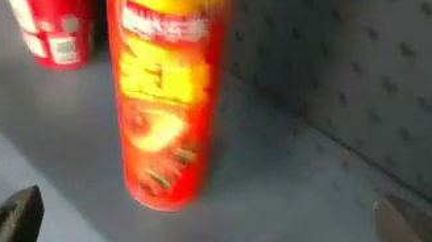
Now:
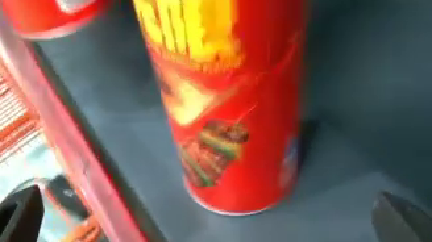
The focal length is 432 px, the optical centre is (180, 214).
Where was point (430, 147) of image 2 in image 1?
out of view
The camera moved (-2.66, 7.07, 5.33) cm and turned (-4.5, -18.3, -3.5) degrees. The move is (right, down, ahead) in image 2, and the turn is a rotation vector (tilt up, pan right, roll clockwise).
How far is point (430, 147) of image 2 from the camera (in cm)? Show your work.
Match in image 1: out of view, so can't triangulate
Depth by eye: about 25.5 cm
